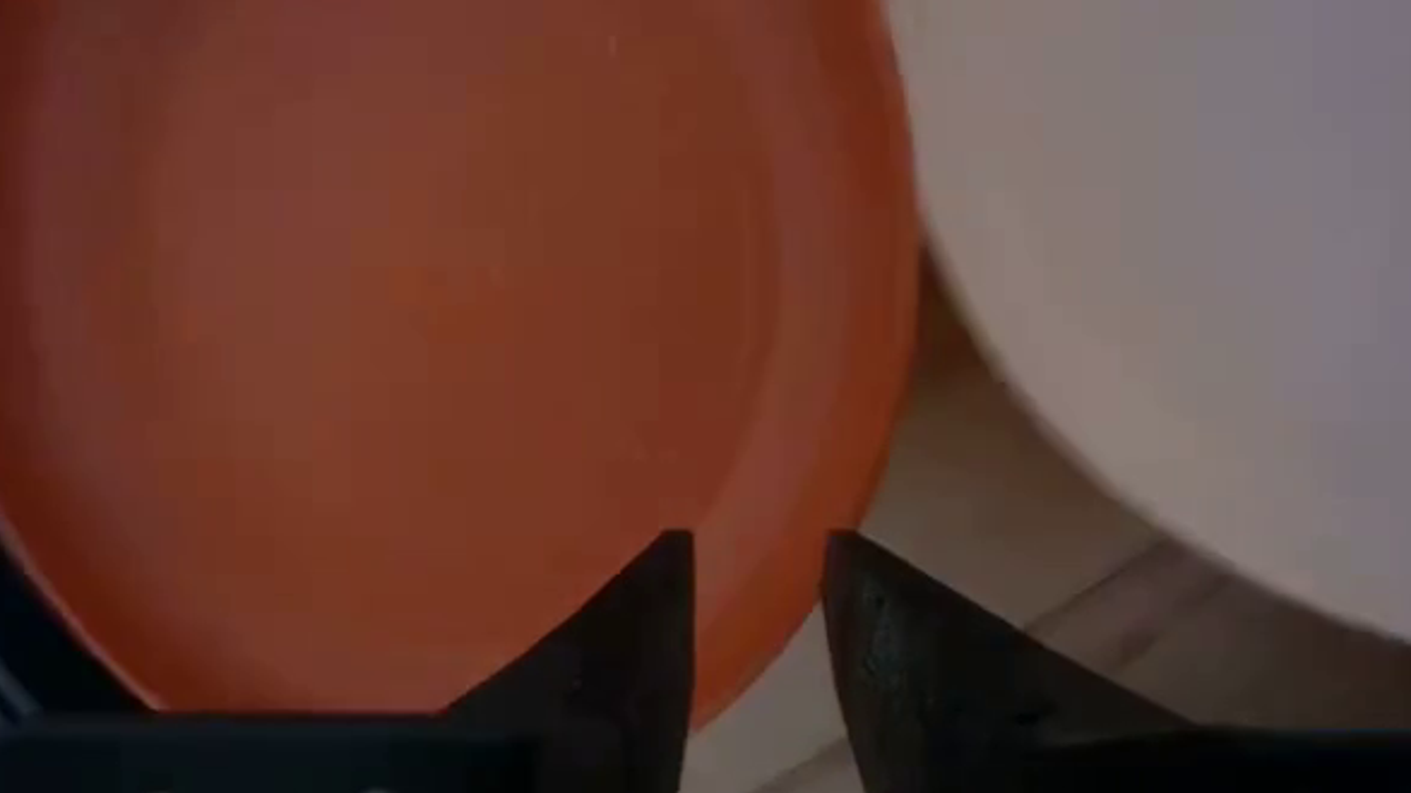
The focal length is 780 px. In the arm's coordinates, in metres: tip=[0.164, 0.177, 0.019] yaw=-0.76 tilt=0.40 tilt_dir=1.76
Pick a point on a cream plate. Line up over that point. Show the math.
Cream plate: at (1203, 263)
Where the gripper would land: (798, 547)
Error right in the picture ~ 0.056 m
Error up in the picture ~ 0.043 m
Picture right, in the arm's axes = (cos(yaw), sin(yaw)) = (cos(-0.76), sin(-0.76)) = (0.725, -0.689)
Picture up, in the arm's axes = (-sin(yaw), cos(yaw)) = (0.689, 0.725)
Move = error right * picture right + error up * picture up = 0.056 * (0.725, -0.689) + 0.043 * (0.689, 0.725) = (0.070, -0.007) m
Target = tip + move = (0.164, 0.177) + (0.070, -0.007) = (0.234, 0.170) m
Distance to move = sqrt(0.070**2 + (-0.007)**2) = 0.070 m
Lined up already (within 0.02 m)? 0.070 >= 0.02, so no
